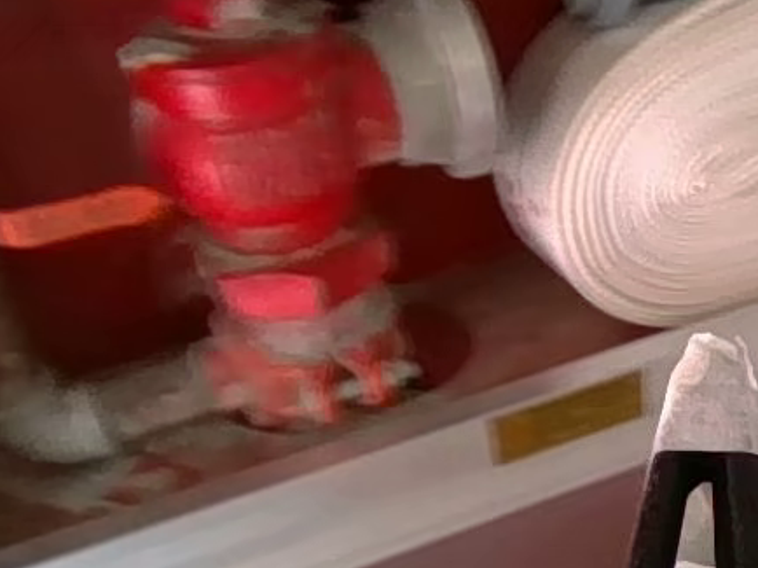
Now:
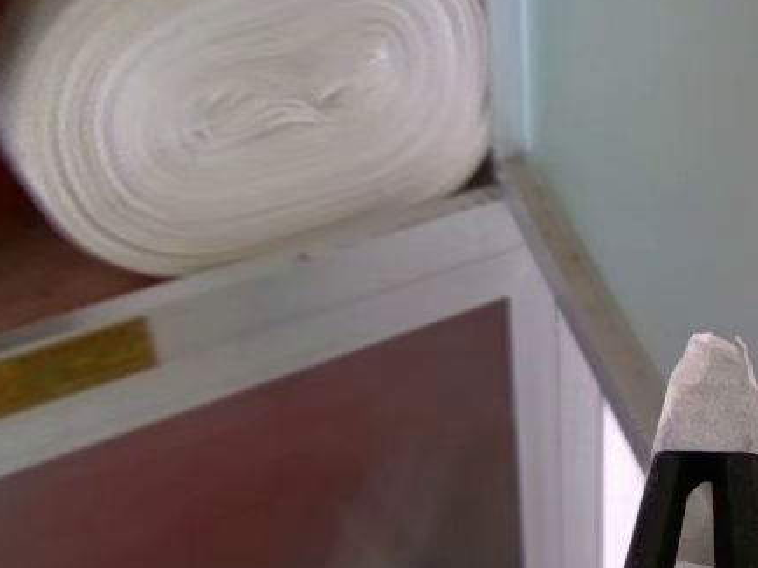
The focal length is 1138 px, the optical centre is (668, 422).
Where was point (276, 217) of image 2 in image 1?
[755, 267]
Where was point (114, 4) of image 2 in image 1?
[646, 65]
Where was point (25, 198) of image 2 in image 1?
[500, 239]
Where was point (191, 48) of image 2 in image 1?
[706, 105]
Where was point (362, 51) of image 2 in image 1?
out of view
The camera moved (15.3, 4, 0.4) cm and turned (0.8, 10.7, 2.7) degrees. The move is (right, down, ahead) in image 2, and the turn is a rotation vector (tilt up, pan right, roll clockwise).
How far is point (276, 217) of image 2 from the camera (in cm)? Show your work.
Same point in image 1: (755, 267)
Lens distortion: small
Corrected for the turn = (755, 267) rotated by (-0.8, -10.7, -2.7) degrees = (535, 284)
Disparity in x = 535 - 276 = 259 px
Pixels from centre = 535 - 668 = -133 px
Depth = (focal length × move right - pixels from centre × move ahead) / disparity = (1138 × 15.3 - (-133) × 0.4) / 259 = (17411.4 - (-53.2)) / 259 = 17464.6 / 259 = 67.4 cm
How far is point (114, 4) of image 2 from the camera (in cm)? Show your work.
Same point in image 1: (646, 65)
Lens distortion: small
Corrected for the turn = (646, 65) rotated by (-0.8, -10.7, -2.7) degrees = (414, 81)
Disparity in x = 414 - 114 = 300 px
Pixels from centre = 414 - 668 = -254 px
Depth = (focal length × move right - pixels from centre × move ahead) / disparity = (1138 × 15.3 - (-254) × 0.4) / 300 = (17411.4 - (-101.6)) / 300 = 17513 / 300 = 58.4 cm
